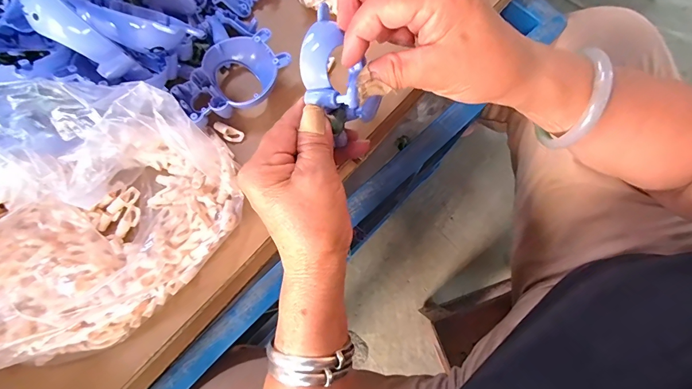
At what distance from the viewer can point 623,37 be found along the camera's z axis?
0.310m

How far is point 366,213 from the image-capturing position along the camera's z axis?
0.995 ft

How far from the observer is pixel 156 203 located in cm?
27.3

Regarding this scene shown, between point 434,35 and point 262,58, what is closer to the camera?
point 434,35

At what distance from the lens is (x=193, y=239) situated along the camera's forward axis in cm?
26.4

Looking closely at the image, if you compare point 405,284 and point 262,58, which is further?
point 405,284

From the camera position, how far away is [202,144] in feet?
0.833

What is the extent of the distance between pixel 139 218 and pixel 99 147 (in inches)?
2.97

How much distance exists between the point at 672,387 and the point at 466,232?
0.558 m

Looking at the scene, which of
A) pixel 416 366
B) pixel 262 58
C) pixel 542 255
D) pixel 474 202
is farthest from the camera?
pixel 474 202

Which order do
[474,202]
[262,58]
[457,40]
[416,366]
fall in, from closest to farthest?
[457,40]
[262,58]
[416,366]
[474,202]

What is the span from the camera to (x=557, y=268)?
1.204ft

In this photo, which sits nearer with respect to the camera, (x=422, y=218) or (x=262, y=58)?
(x=262, y=58)

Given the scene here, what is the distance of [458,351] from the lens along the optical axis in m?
0.454

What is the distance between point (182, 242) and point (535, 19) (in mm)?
387

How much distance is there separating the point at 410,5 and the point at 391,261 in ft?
1.897

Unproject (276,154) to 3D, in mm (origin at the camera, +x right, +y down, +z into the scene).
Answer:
(-41, -24, 210)

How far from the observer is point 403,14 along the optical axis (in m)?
0.192

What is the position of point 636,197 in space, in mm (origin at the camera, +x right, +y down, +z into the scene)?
(259, 3, 314)

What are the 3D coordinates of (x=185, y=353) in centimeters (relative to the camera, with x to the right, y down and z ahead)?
(-12.6, 12.4, 27.5)

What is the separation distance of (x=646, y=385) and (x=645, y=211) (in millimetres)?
196

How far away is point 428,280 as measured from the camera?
0.705 metres

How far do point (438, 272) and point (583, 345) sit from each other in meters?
0.501
